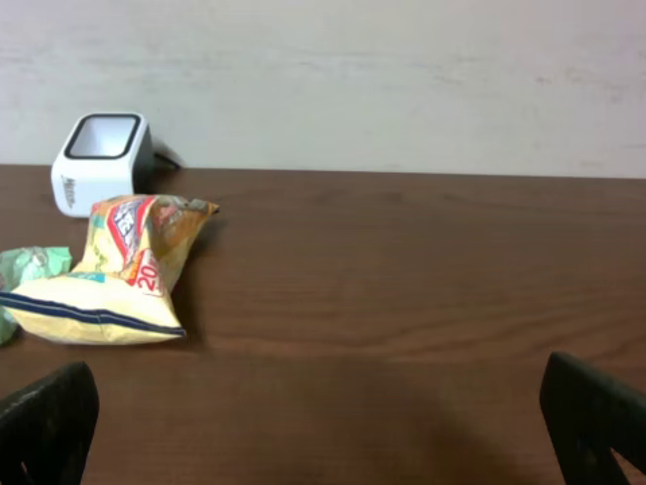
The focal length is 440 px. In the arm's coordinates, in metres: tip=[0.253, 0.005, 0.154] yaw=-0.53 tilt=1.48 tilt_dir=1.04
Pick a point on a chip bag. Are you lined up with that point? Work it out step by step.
Chip bag: at (97, 305)
Spot straight below the gripper: below the image
Gap right in the image ≈ -0.143 m
Gap up in the image ≈ 0.163 m
Image right, in the arm's axes = (cos(yaw), sin(yaw)) = (cos(-0.53), sin(-0.53)) = (0.863, -0.506)
Image up, in the arm's axes = (-sin(yaw), cos(yaw)) = (0.506, 0.863)
Move = gap right × image right + gap up × image up = -0.143 × (0.863, -0.506) + 0.163 × (0.506, 0.863) = (-0.041, 0.213) m
New position = tip + move = (0.253, 0.005) + (-0.041, 0.213) = (0.212, 0.218) m
Length of the move = √((-0.041)² + 0.213²) = 0.217 m
Lined up (within 0.02 m)? 0.217 ≥ 0.02, so no
